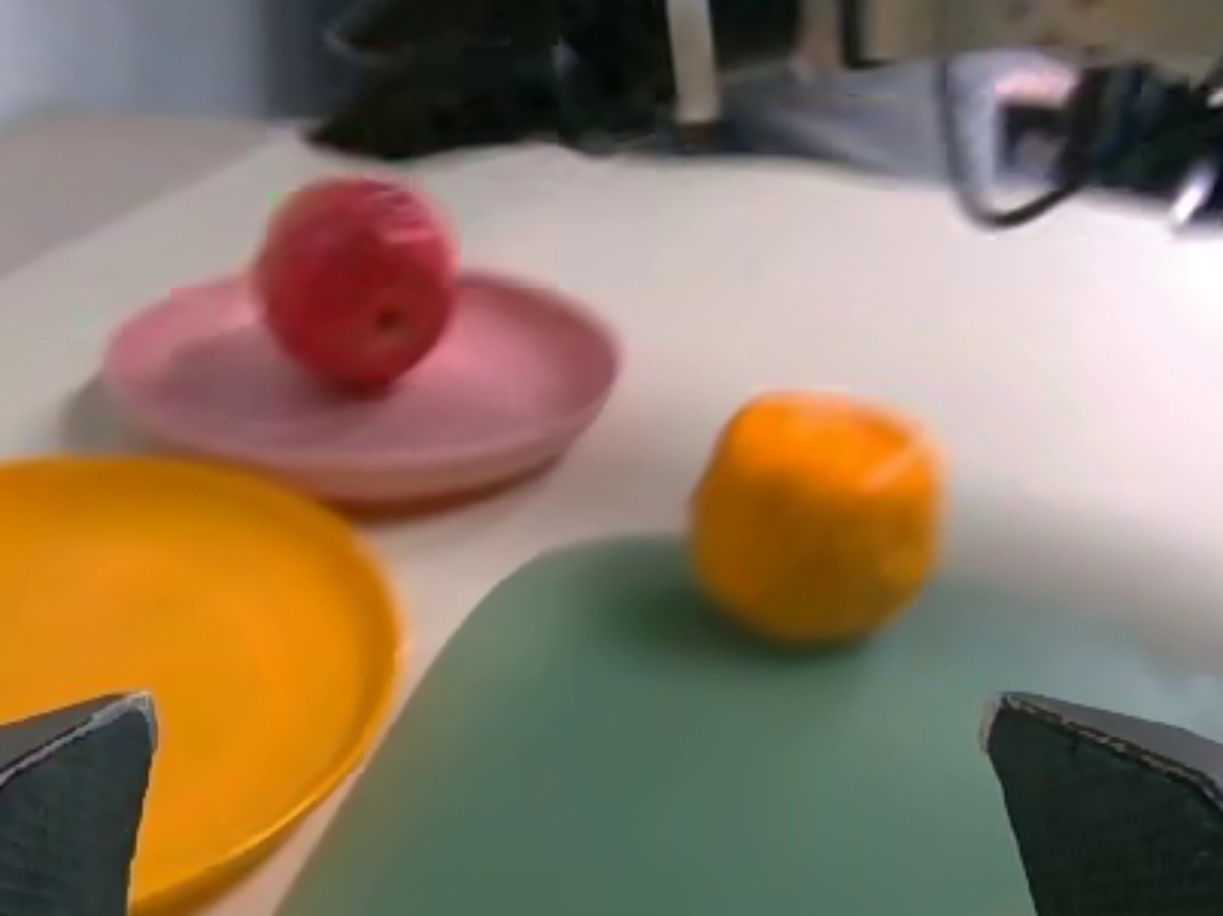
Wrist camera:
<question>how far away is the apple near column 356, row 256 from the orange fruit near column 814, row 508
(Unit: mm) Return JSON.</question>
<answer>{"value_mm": 205}</answer>
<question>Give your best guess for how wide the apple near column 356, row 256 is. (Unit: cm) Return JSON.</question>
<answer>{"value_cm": 7.5}</answer>
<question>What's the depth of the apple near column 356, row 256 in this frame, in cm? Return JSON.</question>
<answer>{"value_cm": 43.5}</answer>
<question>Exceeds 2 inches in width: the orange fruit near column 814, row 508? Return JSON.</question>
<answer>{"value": true}</answer>
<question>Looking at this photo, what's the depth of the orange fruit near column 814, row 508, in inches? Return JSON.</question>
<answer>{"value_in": 12.5}</answer>
